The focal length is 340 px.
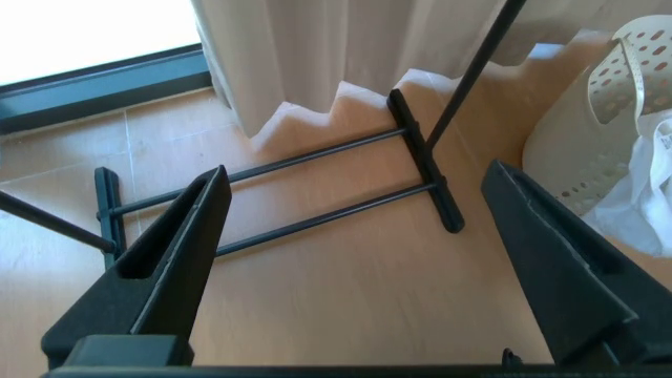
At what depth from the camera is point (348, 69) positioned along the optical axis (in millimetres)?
883

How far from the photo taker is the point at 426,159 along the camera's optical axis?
849 millimetres

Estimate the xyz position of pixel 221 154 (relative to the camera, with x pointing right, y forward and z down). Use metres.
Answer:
(-0.278, 0.869, -0.088)

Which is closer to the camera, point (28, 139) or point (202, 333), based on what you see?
point (202, 333)

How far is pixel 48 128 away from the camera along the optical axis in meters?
0.874

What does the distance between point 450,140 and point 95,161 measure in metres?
0.914

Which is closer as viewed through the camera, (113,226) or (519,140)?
(113,226)

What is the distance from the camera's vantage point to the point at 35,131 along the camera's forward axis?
870mm

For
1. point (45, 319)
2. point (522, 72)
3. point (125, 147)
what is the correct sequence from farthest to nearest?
point (522, 72)
point (125, 147)
point (45, 319)

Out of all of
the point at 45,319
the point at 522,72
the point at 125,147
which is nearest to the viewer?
the point at 45,319

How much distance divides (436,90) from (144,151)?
80.5cm

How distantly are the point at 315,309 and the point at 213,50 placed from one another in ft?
1.789

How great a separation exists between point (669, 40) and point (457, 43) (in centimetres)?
42.1

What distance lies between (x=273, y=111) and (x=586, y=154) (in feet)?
2.255

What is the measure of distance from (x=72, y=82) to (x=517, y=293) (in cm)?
118.9

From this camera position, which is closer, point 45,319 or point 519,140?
point 45,319

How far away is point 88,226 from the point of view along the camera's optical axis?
77.9cm

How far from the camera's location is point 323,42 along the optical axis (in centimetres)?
69.8

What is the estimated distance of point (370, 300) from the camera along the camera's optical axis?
0.745 m

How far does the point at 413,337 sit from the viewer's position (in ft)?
2.354

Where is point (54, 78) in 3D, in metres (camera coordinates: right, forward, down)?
(-0.698, 0.860, -0.282)

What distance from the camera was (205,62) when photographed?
898 mm

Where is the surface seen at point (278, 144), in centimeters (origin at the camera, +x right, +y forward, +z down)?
(-13.6, 89.5, -11.8)
